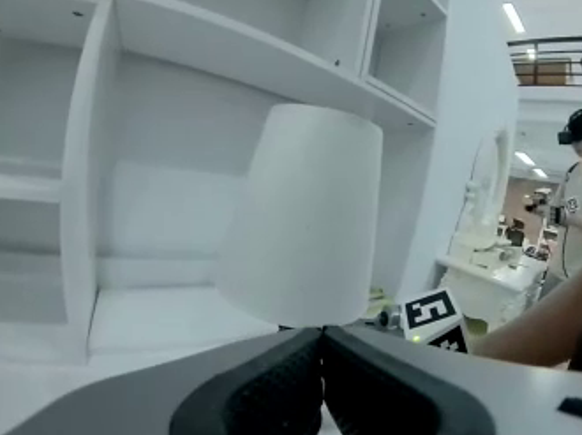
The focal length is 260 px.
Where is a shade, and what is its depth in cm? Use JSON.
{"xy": [295, 266], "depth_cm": 20.6}
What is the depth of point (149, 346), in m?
0.377
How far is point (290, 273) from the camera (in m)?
0.206
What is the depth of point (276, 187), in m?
0.214
